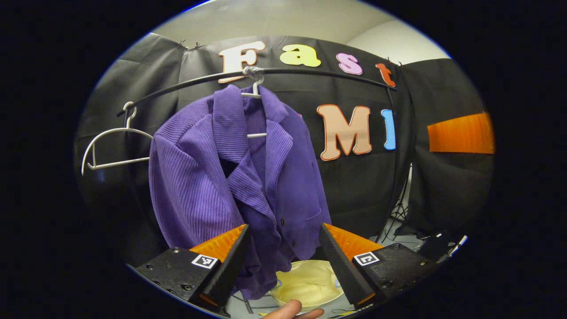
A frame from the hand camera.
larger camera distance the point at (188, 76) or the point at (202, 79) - The point at (188, 76)
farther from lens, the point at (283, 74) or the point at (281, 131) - The point at (283, 74)
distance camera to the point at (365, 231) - 712 mm
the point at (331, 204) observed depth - 660 mm
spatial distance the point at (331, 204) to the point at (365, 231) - 406 mm
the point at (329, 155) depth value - 634 mm
